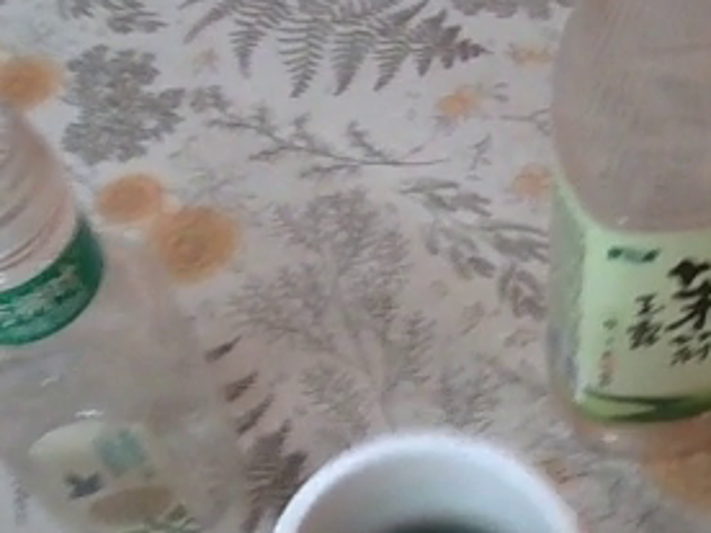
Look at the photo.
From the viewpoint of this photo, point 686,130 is 22.3 cm away.
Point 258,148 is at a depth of 44.6 cm.
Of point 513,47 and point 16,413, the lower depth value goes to point 16,413.
